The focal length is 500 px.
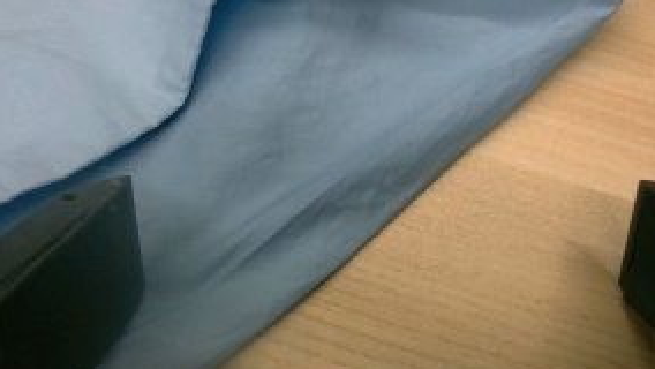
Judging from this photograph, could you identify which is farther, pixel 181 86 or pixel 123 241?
pixel 181 86

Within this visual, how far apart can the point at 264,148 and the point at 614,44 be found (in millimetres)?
89

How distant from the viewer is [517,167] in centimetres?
10.9

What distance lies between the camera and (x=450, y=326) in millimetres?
96

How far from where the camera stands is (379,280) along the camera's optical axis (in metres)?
0.100

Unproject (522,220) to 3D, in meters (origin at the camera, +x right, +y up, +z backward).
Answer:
(0.041, -0.007, -0.104)

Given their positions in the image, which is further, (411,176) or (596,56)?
(596,56)

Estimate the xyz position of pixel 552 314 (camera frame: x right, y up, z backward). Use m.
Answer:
(0.043, -0.025, -0.096)

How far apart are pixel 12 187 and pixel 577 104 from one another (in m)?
0.121

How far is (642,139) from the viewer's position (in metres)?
0.112

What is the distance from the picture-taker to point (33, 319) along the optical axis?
0.060 metres

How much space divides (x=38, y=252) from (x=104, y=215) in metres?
0.013

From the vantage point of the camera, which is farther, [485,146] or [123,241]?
[485,146]

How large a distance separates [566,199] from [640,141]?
24 mm

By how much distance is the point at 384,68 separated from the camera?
4.09 inches

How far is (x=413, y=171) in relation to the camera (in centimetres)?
9.5

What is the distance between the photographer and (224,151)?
96 mm

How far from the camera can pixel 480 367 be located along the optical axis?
3.66 inches

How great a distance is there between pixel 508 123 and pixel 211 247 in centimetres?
6.5

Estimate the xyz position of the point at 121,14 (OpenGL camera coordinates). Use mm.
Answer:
(-47, 39, -114)
